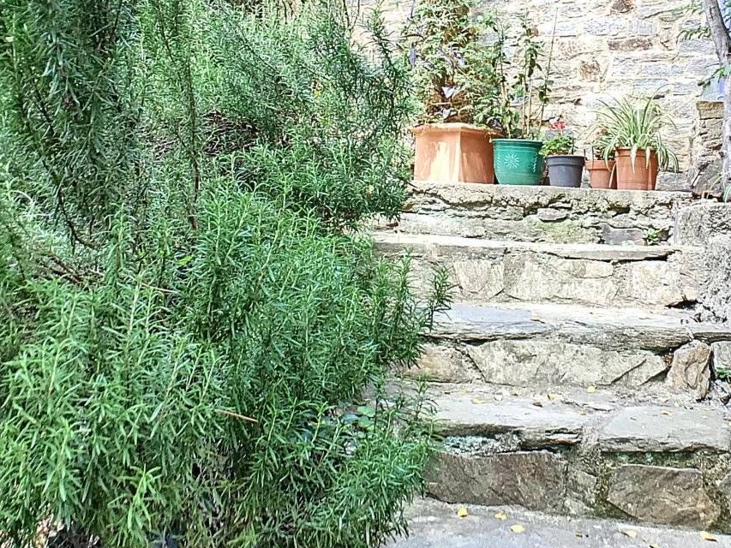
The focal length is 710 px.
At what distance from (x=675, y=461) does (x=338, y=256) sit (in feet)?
3.21

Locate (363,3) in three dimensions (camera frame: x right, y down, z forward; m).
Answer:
(0.00, -1.85, 4.66)

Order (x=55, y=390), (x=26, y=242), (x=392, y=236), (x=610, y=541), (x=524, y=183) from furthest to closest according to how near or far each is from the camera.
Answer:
(x=524, y=183) → (x=392, y=236) → (x=610, y=541) → (x=26, y=242) → (x=55, y=390)

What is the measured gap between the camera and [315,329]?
3.99ft

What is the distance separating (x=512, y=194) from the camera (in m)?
3.33

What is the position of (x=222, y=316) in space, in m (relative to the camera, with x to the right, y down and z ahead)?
(-0.21, 0.05, 1.14)

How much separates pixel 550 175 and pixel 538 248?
47.7 inches

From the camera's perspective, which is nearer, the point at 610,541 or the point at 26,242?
the point at 26,242

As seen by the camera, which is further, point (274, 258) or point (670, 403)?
point (670, 403)

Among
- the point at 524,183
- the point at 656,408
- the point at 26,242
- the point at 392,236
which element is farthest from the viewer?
the point at 524,183

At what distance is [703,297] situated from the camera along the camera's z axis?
96.3 inches

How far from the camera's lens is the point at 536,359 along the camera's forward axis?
2203 mm

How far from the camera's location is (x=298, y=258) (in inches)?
48.2

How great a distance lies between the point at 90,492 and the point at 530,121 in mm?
3835

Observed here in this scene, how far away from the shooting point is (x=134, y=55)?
1248 millimetres

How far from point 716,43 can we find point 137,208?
2.99m

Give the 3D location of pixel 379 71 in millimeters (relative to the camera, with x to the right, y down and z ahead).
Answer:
(49, -612, 2072)

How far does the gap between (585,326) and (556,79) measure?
2.60 meters

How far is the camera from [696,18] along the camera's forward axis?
146 inches

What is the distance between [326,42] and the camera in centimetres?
196

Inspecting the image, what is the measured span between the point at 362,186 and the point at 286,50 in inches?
16.5

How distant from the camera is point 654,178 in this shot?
12.5 ft
